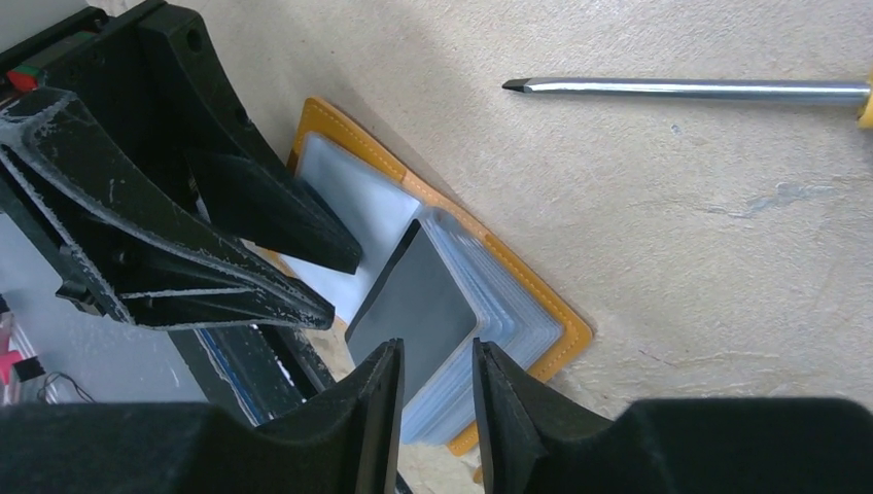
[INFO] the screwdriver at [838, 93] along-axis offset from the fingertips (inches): 0.8
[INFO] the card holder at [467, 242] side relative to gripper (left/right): right
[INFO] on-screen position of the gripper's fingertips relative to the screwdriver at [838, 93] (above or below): below
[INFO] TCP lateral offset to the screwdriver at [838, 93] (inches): right: 3.9
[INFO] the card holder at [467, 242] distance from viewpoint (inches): 7.2
